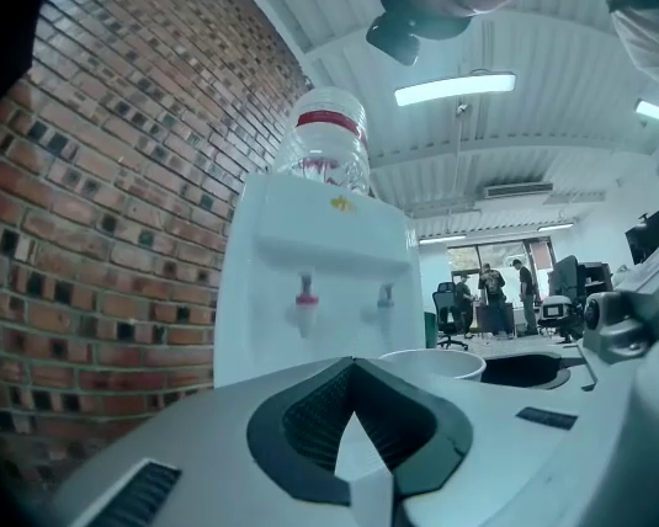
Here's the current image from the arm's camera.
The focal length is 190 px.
(1) Relative to the camera, is pixel [254, 291] nearer than pixel [205, 175]?
[A] Yes [B] No
Solution: [A] Yes
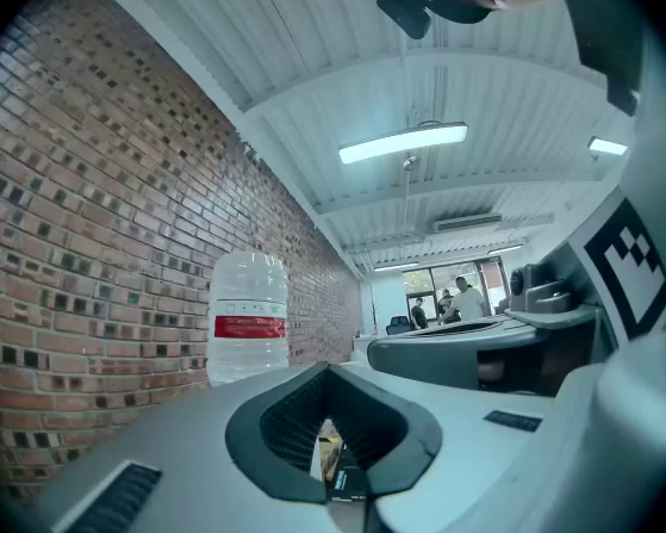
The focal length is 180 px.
(2) Relative to the camera, is pixel [257, 357] nearer than pixel [333, 285]?
[A] Yes [B] No
Solution: [A] Yes
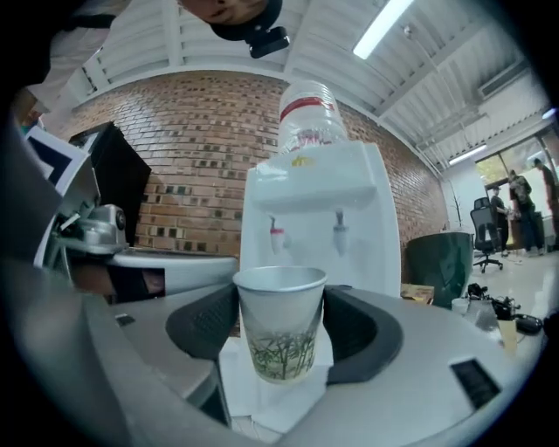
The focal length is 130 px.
(3) Relative to the camera, is pixel [232, 183] nearer than pixel [299, 313]?
[A] Yes [B] No
Solution: [B] No
